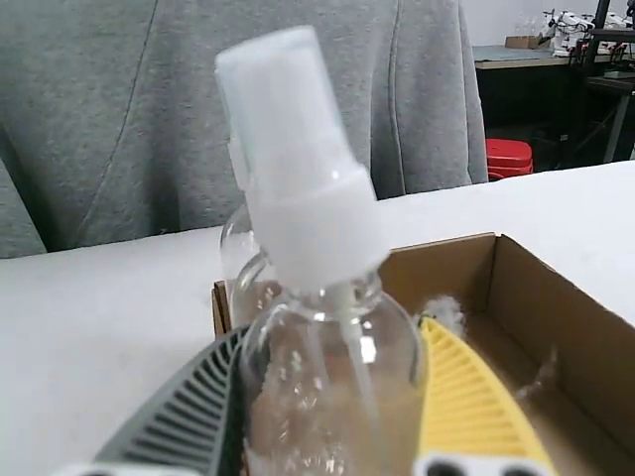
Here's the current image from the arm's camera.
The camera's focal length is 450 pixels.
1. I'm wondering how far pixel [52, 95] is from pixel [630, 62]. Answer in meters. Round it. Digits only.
1.54
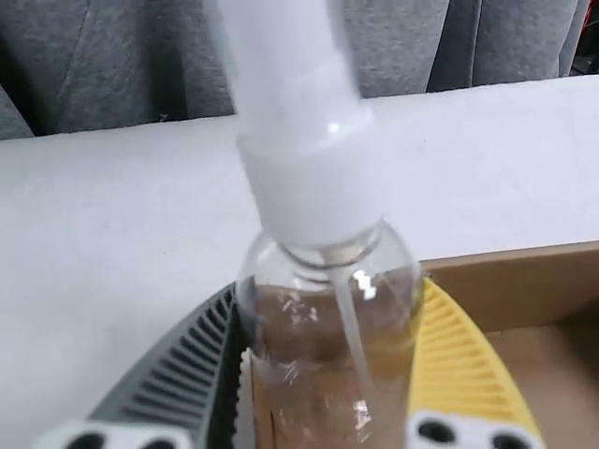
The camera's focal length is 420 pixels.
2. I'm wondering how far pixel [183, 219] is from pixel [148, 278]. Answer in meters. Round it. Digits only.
0.04
